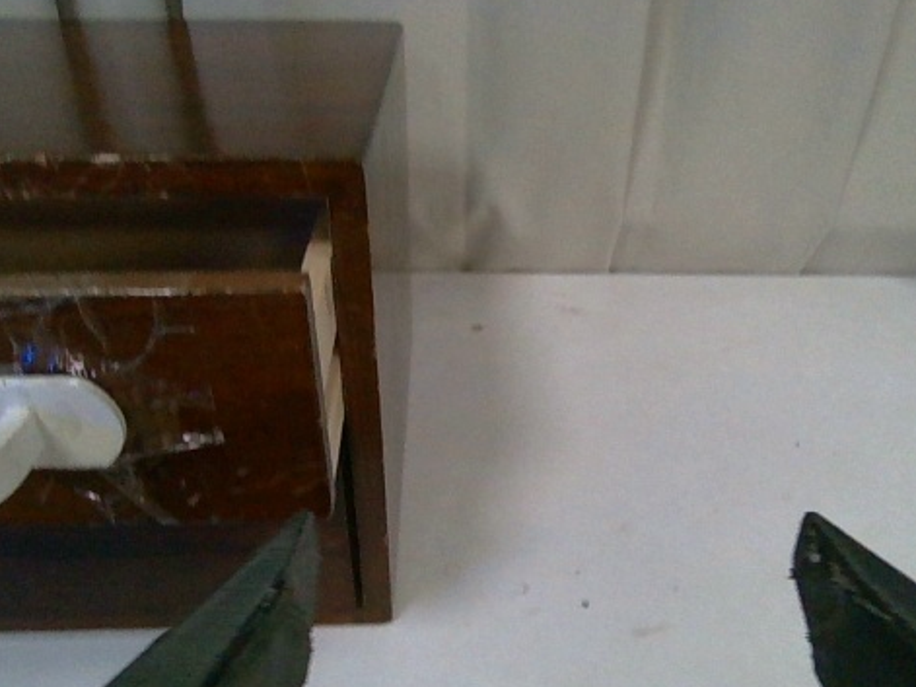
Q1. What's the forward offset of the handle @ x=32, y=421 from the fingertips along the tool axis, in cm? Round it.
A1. approximately 9 cm

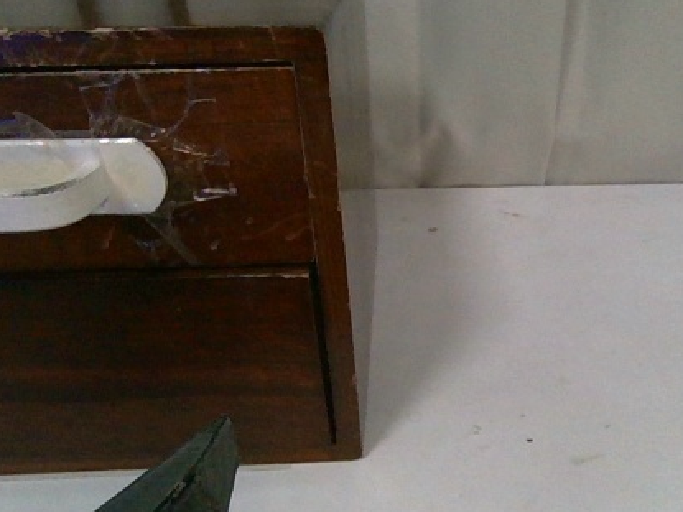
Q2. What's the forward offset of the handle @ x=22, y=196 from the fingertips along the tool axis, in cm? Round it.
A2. approximately 12 cm

